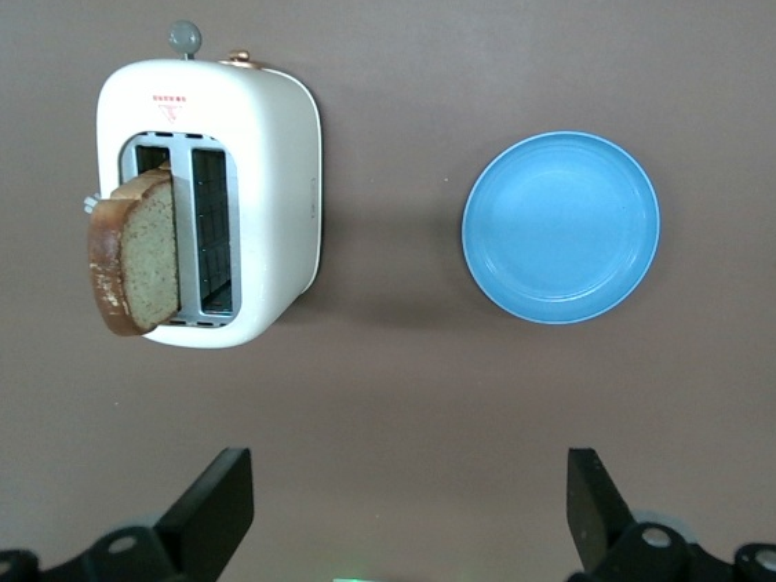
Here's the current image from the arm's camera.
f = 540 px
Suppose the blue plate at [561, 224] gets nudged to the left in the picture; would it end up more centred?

Yes.

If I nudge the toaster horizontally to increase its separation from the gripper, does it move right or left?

Left.

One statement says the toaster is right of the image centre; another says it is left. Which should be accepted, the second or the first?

The second.

